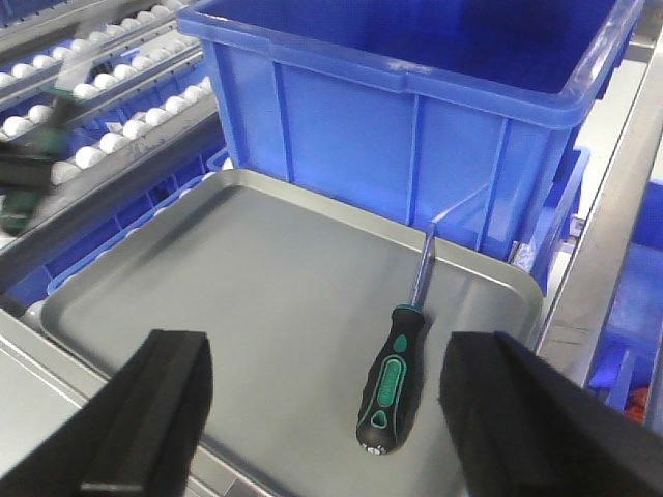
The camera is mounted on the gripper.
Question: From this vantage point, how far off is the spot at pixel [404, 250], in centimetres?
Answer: The camera is 46.6 centimetres from the spot at pixel [404, 250].

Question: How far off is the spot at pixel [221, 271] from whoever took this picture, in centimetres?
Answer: The depth is 45.4 centimetres.

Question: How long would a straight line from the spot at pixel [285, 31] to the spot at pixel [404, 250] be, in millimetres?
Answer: 292 millimetres or so.

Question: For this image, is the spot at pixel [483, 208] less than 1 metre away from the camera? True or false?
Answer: True.

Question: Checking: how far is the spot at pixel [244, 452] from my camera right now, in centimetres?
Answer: Roughly 33.3 centimetres from the viewpoint.

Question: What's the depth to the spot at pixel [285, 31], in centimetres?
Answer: Roughly 58.0 centimetres.

